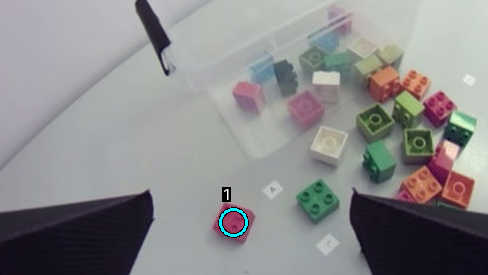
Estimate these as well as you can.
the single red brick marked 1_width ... 3.7 cm
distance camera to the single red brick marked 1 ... 30.3 cm
